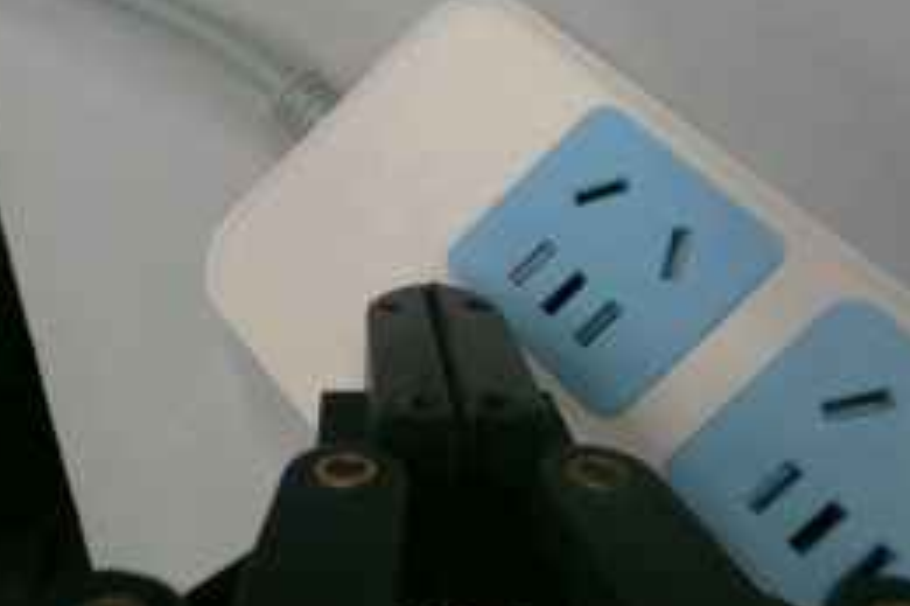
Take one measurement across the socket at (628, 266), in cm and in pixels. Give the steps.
True span ≈ 3.3 cm
Endpoints: (531, 169), (699, 337)
Span in pixels = √((699 - 531)² + (337 - 169)²) = 238 px
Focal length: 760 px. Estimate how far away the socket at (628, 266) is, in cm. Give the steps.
Distance = focal length · true span / span in pixels = 760 · 3.3 / 238 = 10.5 cm
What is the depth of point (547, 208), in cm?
11.1
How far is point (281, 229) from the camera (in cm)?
12.6
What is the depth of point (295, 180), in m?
0.127
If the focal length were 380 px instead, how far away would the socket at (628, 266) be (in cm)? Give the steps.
Distance = focal length · true span / span in pixels = 380 · 3.3 / 238 = 5.3 cm
